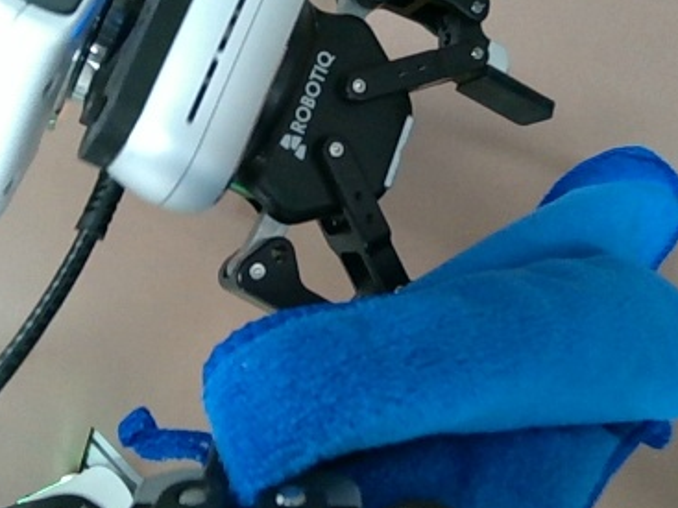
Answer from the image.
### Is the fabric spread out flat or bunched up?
It is folded over and draped loosely, not spread flat.

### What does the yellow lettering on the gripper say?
The lettering is white, and it says ROBOTIQ.

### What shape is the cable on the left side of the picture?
It is long, thin and gently curved.

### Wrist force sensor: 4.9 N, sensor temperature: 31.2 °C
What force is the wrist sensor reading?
4.9 N

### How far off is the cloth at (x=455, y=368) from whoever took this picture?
143 millimetres

